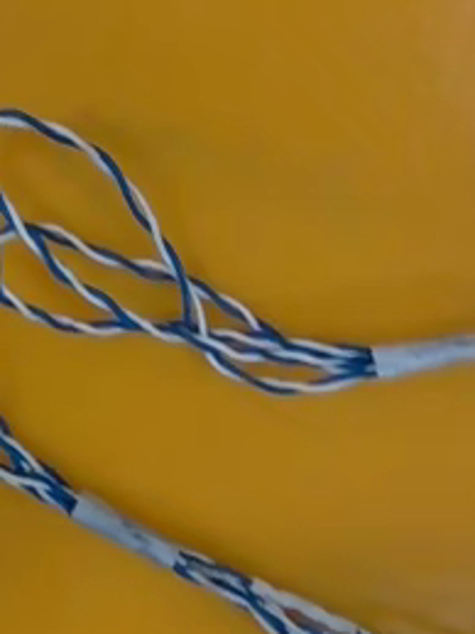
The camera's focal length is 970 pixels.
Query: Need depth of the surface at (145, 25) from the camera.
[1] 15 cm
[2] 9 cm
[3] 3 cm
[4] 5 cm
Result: 1
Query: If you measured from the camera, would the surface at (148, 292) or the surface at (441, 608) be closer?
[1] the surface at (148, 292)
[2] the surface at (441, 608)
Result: 1
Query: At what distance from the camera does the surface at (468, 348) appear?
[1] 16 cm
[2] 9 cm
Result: 1
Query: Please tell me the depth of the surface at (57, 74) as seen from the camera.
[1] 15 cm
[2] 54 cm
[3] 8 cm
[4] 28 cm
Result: 1
